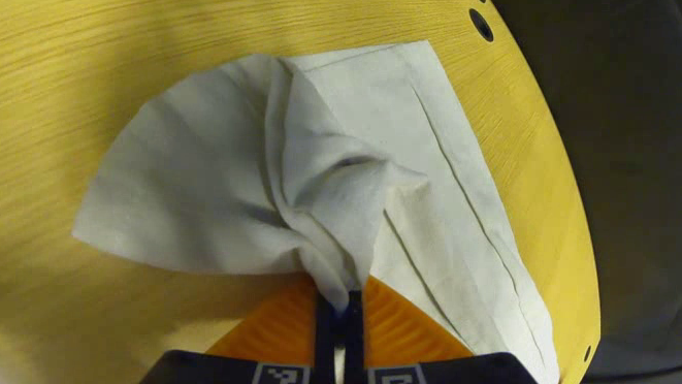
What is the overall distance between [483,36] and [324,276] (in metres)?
0.399

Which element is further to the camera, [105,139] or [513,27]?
[513,27]

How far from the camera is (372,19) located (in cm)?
20.7

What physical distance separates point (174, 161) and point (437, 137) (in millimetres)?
173

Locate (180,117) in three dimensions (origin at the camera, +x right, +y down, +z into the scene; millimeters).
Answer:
(-63, -31, 114)

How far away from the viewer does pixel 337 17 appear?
0.602 ft

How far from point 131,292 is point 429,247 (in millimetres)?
159

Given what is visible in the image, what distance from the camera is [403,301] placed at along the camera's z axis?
0.116 metres

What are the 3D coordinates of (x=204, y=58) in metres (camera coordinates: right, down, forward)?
(-0.061, -0.064, 0.125)

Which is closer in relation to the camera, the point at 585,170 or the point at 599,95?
the point at 599,95

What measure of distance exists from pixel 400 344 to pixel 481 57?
363 millimetres

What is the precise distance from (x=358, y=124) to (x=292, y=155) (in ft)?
0.166

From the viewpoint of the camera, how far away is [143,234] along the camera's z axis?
0.338ft

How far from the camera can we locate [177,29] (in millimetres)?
117

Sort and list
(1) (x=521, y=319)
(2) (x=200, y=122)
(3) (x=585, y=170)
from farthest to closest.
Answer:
1. (3) (x=585, y=170)
2. (1) (x=521, y=319)
3. (2) (x=200, y=122)

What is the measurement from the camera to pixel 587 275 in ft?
1.671

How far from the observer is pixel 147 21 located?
0.352ft

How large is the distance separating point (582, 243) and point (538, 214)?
10.87 inches

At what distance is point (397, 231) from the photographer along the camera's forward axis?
0.179 m

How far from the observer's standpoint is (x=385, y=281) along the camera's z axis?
166mm

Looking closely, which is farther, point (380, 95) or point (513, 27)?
point (513, 27)

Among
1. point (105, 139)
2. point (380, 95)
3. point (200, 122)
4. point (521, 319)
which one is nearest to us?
point (105, 139)

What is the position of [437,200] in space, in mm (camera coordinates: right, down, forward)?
(62, 8, 207)
